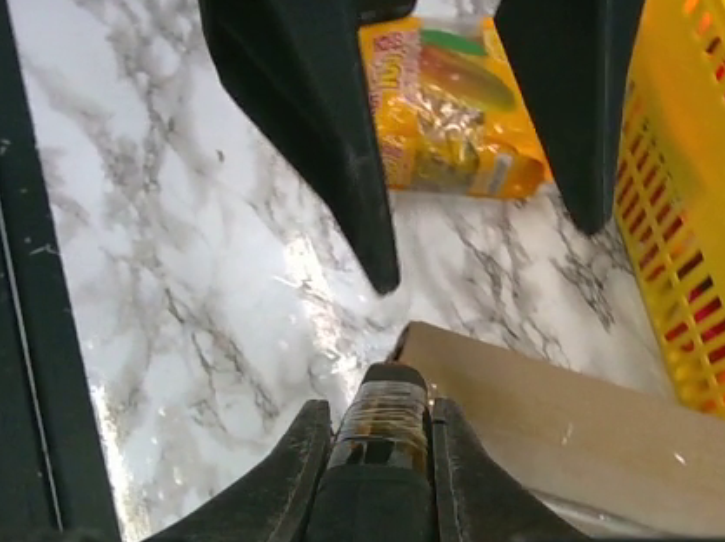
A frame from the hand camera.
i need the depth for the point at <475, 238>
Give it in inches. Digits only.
21.5

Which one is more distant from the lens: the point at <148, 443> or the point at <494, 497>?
point at <148, 443>

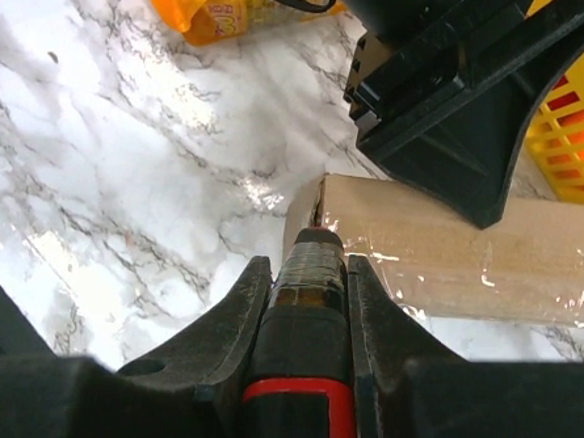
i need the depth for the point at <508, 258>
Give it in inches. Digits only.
9.5

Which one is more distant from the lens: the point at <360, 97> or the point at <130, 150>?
point at <130, 150>

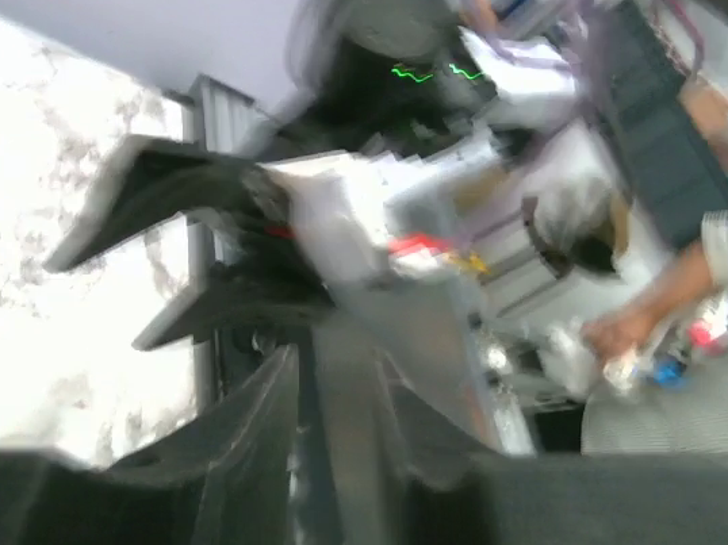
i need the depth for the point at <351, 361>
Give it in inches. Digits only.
26.9

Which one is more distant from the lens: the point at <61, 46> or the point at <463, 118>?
point at <61, 46>

